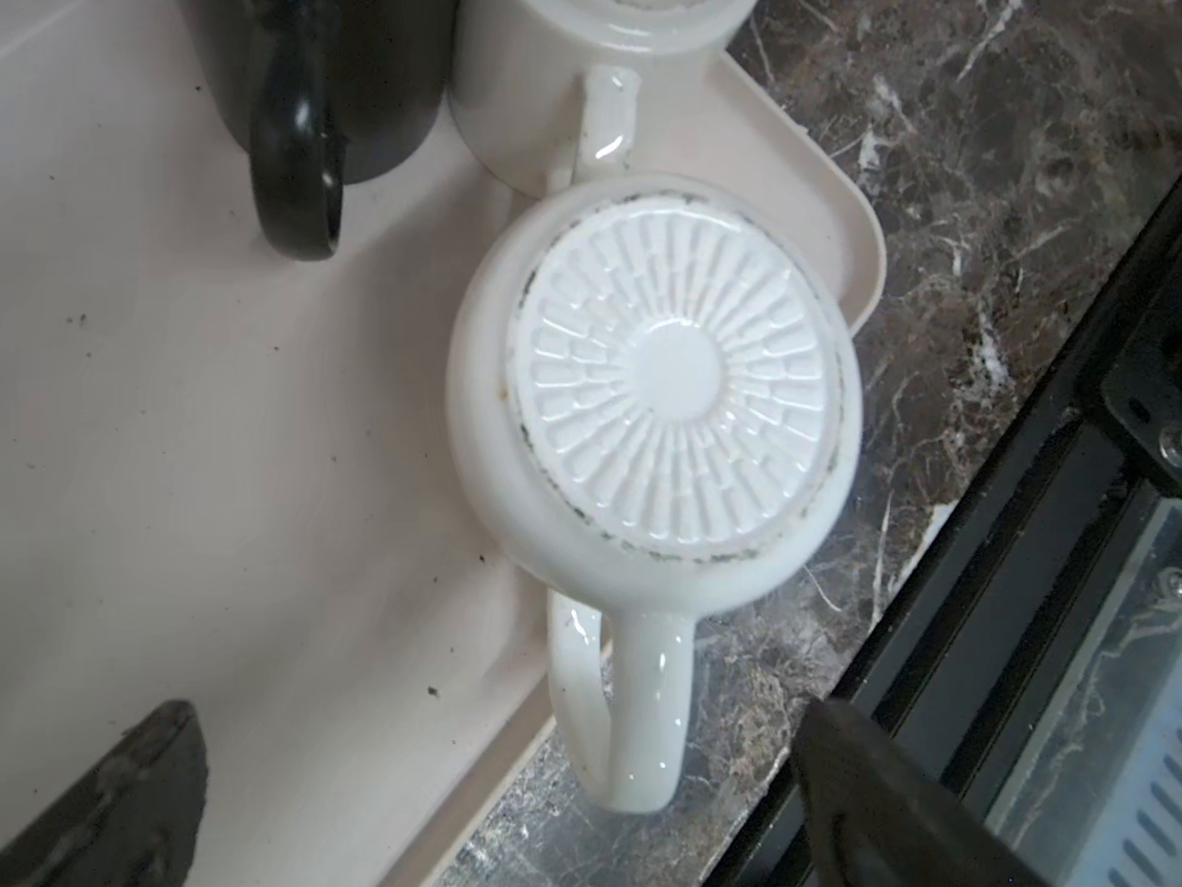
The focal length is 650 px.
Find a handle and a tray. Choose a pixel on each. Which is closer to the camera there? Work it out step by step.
Handle: at (626, 732), depth ≈ 12.8 cm
Tray: at (17, 461), depth ≈ 18.8 cm
Comparison: 12.8 < 18.8
Closer: handle
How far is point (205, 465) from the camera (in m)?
0.197
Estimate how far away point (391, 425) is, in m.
0.209
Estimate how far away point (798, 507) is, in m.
0.131
